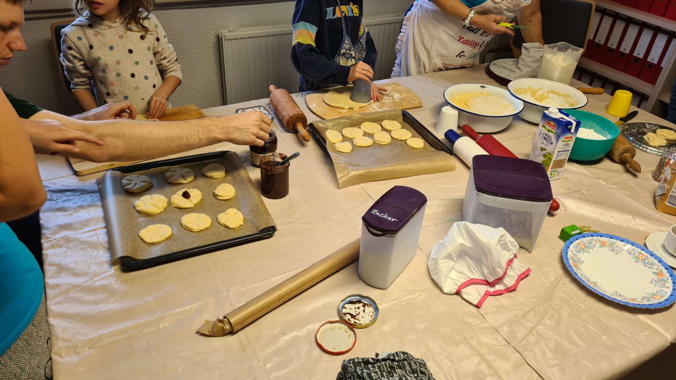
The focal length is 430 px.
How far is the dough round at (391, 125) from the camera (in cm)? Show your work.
Edges: (380, 124), (401, 126)
Real span ≈ 8.5 cm
Span in pixels = √((401 − 380)² + (126 − 124)²) = 21 px
Depth = focal length × real span ÷ span in pixels = 430 × 8.5 ÷ 21 = 174.0 cm
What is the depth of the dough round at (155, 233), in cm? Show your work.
Edges: (139, 237), (172, 230)
Real span ≈ 9.1 cm
Span in pixels = √((172 − 139)² + (237 − 230)²) = 34 px
Depth = focal length × real span ÷ span in pixels = 430 × 9.1 ÷ 34 = 115.1 cm
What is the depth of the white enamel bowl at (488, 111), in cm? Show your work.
Edges: (444, 90), (520, 112)
Real span ≈ 32.5 cm
Span in pixels = √((520 − 444)² + (112 − 90)²) = 79 px
Depth = focal length × real span ÷ span in pixels = 430 × 32.5 ÷ 79 = 176.9 cm
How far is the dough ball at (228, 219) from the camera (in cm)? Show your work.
Edges: (216, 218), (243, 218)
Real span ≈ 7.8 cm
Span in pixels = 243 − 216 = 27 px
Depth = focal length × real span ÷ span in pixels = 430 × 7.8 ÷ 27 = 124.2 cm
